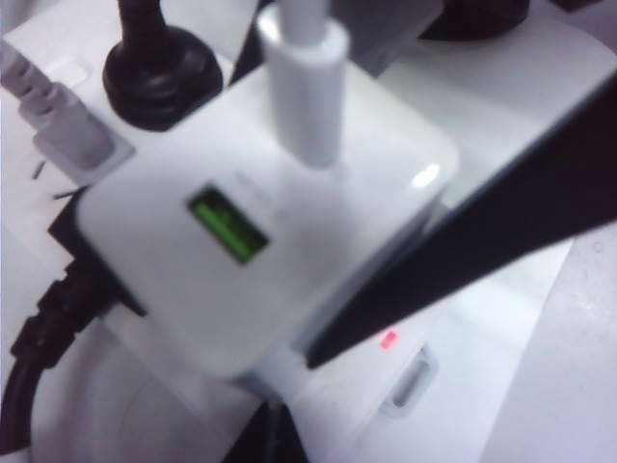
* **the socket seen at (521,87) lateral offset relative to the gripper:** Right 10.5 centimeters.
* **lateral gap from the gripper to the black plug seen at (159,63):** Left 4.5 centimeters.
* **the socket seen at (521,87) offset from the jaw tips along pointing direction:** 15.3 centimeters.
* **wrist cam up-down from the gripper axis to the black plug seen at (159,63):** Up 5.7 centimeters.
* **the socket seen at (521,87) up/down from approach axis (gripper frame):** Up 3.8 centimeters.
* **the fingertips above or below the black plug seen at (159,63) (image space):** Below.
